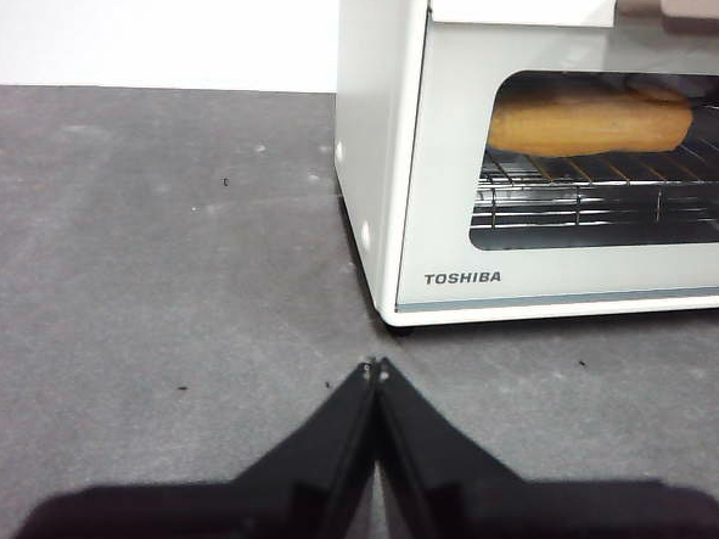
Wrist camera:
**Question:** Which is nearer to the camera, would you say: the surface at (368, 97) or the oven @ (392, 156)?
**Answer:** the oven @ (392, 156)

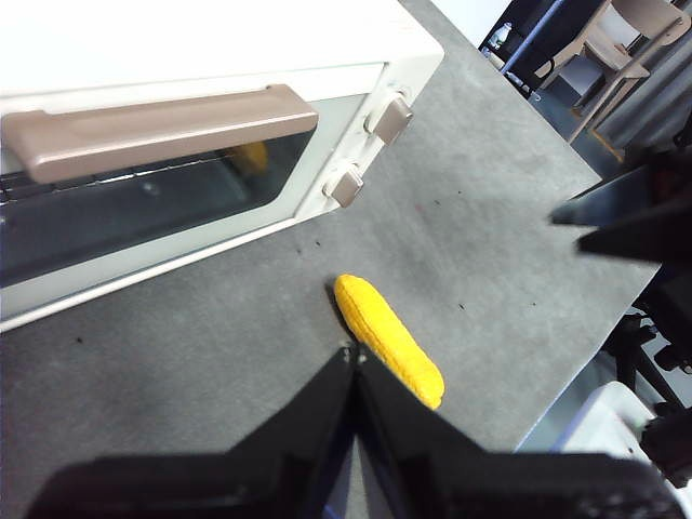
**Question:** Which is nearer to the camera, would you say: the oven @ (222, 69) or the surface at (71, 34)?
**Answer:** the surface at (71, 34)

